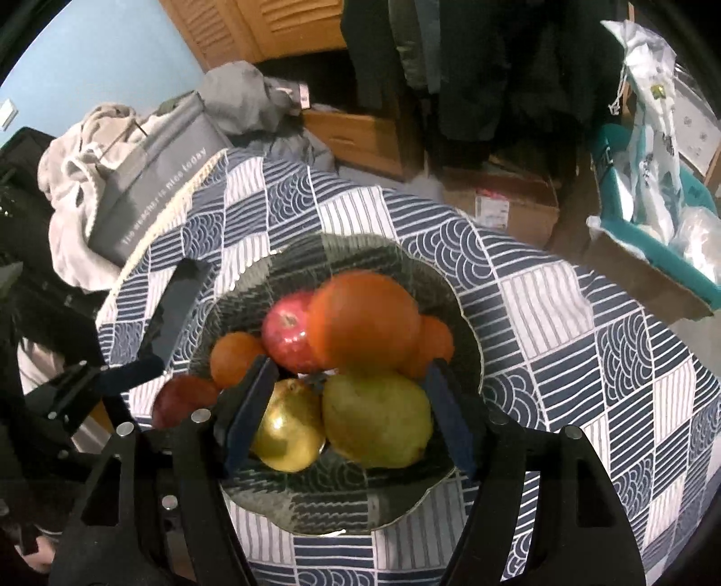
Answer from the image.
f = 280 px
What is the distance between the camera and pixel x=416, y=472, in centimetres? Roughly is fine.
Roughly 17 cm
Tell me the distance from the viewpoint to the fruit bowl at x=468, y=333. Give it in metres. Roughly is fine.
Roughly 0.17 m
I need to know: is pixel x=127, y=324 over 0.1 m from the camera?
Yes
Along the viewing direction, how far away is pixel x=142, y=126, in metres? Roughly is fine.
Roughly 0.39 m
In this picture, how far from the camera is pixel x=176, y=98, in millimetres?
Roughly 431 mm
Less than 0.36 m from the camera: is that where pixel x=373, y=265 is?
Yes
